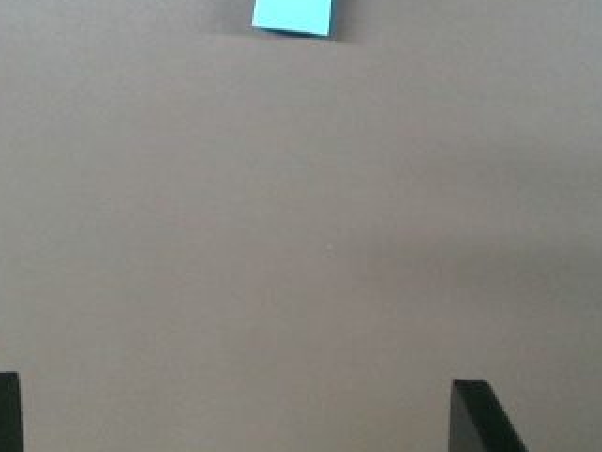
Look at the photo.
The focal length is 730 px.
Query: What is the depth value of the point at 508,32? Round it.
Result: 0.60 m
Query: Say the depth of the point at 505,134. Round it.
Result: 0.62 m
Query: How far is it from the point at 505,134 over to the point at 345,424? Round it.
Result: 0.29 m
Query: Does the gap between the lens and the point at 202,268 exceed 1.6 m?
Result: no
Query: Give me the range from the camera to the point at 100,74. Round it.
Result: 0.61 m
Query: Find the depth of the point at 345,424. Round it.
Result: 0.68 m
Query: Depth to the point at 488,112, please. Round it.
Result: 0.61 m
